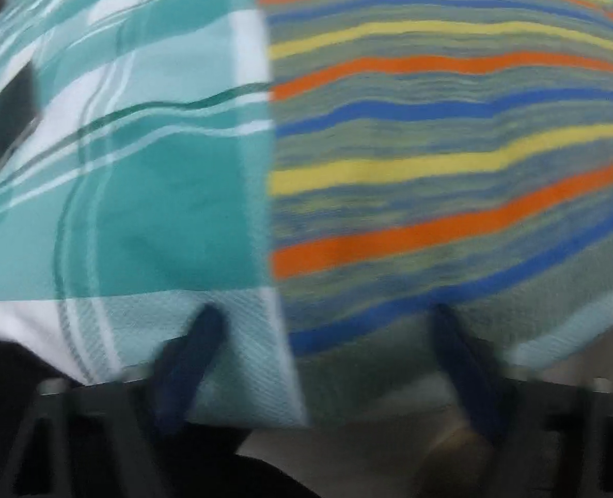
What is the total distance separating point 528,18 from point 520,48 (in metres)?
0.037

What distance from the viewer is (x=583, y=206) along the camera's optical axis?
8.9cm

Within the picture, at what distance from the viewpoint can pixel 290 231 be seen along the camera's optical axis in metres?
0.104

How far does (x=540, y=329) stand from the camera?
8.4 centimetres

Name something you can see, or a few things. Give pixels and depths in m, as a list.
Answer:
- striped knit garment (458, 128): 0.104 m

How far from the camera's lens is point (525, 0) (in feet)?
0.380

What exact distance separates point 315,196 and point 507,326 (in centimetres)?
7.8

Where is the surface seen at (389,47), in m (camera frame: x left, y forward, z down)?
(-0.035, 0.114, -0.086)

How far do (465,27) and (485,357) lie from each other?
0.147 m

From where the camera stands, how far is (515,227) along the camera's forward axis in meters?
0.093

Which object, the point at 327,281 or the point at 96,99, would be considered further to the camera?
the point at 96,99

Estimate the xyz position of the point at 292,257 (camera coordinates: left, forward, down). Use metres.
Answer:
(0.004, 0.102, 0.003)

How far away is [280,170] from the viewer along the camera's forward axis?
4.35 inches

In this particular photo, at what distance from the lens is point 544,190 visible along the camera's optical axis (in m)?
0.094

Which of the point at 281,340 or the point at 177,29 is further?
the point at 177,29

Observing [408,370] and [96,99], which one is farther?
[96,99]

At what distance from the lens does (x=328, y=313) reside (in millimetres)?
98

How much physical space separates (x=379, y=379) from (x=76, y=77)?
0.860 ft
